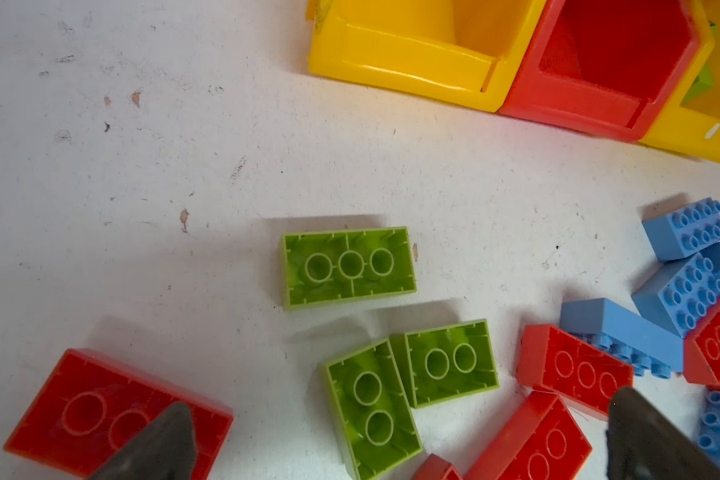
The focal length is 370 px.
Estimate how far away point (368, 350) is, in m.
0.174
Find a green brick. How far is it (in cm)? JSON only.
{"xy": [375, 428], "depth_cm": 16.5}
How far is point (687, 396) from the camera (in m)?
0.259
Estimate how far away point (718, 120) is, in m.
0.285
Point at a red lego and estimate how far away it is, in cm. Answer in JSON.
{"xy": [522, 474], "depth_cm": 18.0}
